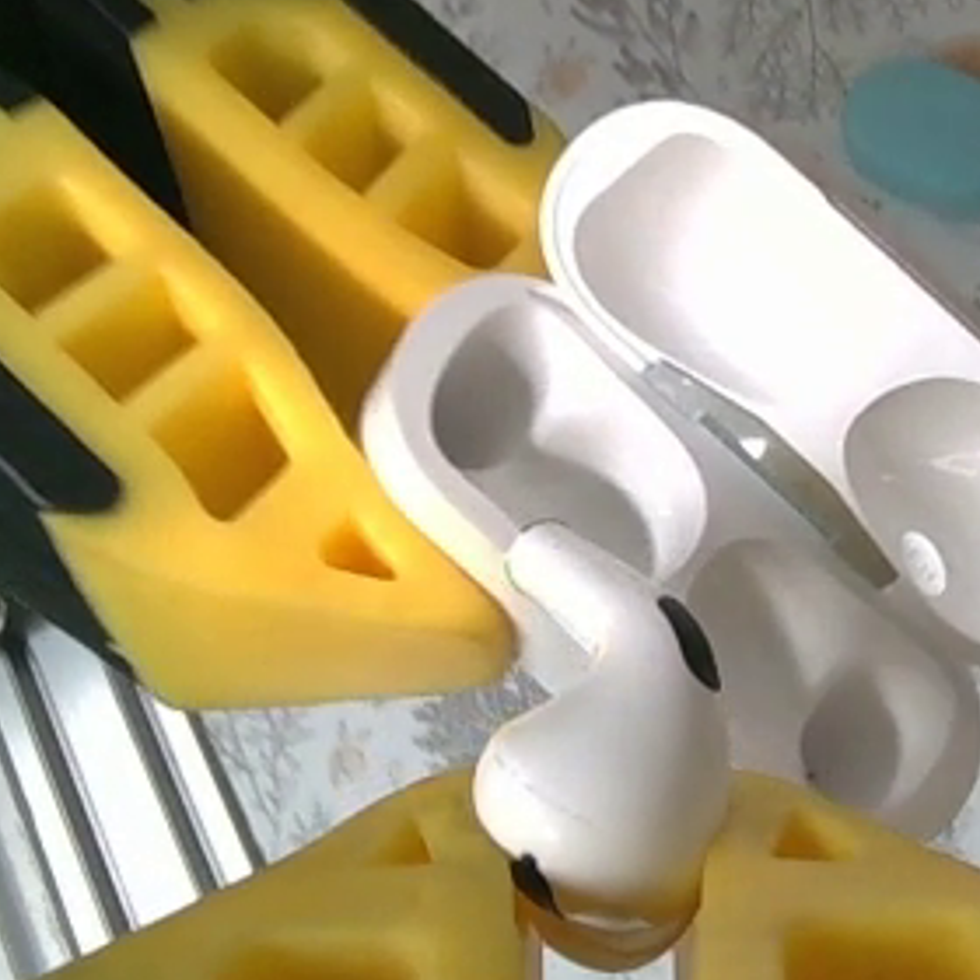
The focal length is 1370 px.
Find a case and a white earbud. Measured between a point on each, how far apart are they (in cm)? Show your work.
Case: pixel (701, 260), depth ≈ 11.1 cm
White earbud: pixel (600, 785), depth ≈ 7.6 cm
Difference in the image plane ≈ 3.2 cm
Depth difference = 11.1 - 7.6 = 3.5 cm
Straight-line distance = √(difference in the image plane² + depth difference²) = √(3.2² + 3.5²) = 4.7 cm
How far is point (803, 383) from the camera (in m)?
0.110
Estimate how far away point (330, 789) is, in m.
0.414
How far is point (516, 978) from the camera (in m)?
0.066
